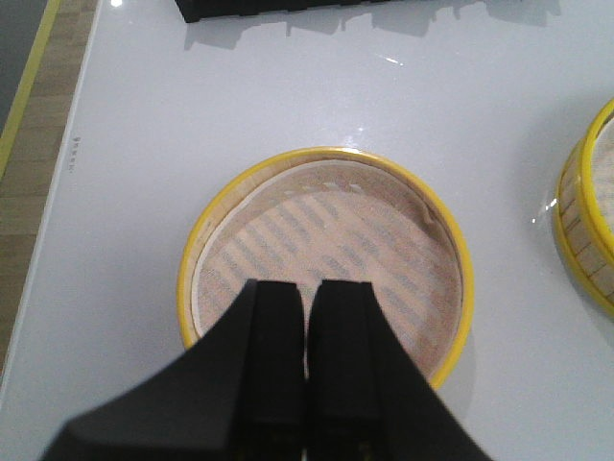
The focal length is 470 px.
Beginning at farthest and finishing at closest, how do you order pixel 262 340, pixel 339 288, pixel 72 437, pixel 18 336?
pixel 18 336 → pixel 339 288 → pixel 262 340 → pixel 72 437

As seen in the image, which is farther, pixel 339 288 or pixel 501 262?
pixel 501 262

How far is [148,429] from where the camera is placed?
0.205 ft

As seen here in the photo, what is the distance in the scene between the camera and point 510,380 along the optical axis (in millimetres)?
358

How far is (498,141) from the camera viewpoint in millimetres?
442

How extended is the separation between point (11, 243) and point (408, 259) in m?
1.463

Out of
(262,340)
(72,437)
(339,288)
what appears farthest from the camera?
(339,288)

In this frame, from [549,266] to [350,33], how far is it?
0.316 m

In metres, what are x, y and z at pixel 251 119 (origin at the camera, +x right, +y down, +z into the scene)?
(-0.059, -0.095, 0.498)

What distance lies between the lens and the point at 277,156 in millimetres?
400

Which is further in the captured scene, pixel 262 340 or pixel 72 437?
pixel 262 340

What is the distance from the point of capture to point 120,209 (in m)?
0.475

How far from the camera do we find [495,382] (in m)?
0.359

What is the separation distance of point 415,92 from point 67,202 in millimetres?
374

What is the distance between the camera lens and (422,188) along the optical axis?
1.192 ft

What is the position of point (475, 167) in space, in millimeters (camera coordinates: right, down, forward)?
(154, -38, 435)

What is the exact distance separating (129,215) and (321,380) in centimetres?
43.1

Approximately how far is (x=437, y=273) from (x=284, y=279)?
127 millimetres

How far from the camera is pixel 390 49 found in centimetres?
50.6

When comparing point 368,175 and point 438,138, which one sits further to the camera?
point 438,138

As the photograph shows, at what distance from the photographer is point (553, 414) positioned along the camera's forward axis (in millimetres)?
345

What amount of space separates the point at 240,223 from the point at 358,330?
0.336m

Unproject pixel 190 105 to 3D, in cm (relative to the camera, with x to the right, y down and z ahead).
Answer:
(-12.9, -11.4, 51.7)
